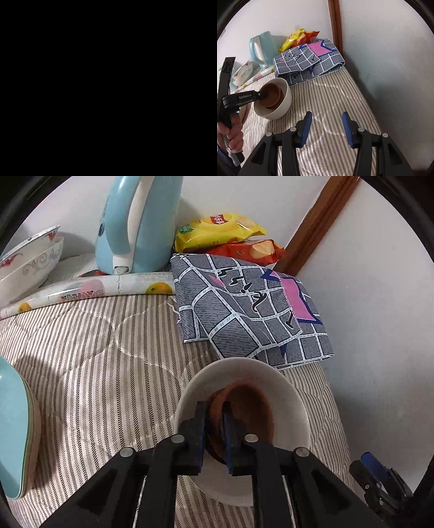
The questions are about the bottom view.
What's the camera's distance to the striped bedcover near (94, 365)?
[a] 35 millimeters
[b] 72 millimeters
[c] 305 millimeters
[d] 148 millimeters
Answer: [d]
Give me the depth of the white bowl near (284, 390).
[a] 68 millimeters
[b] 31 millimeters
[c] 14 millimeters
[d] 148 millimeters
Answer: [d]
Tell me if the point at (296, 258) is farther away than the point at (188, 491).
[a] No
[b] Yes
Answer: [b]
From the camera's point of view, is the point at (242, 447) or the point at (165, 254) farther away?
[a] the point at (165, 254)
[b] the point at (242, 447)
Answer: [a]
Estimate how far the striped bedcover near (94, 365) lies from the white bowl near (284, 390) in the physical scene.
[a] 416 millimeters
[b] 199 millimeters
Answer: [b]
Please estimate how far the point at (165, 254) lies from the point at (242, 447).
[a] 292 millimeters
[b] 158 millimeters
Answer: [a]
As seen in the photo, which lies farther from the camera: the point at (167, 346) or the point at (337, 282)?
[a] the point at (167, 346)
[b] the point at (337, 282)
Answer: [b]
